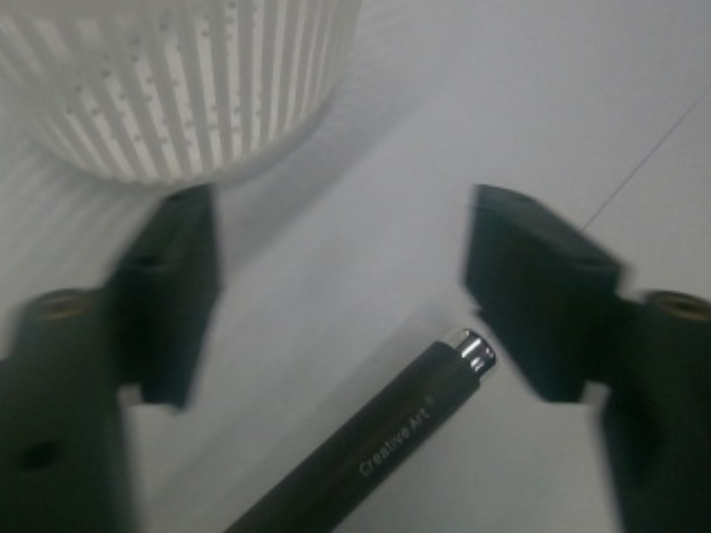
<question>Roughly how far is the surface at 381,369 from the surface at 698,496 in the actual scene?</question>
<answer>4.3 inches</answer>
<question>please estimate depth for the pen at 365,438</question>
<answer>5.2 inches</answer>
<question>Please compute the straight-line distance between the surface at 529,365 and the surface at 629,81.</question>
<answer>7.3 inches</answer>
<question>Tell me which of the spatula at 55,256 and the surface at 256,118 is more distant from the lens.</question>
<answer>There isn't a spatula in this view.</answer>
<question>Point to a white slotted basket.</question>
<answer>165,85</answer>
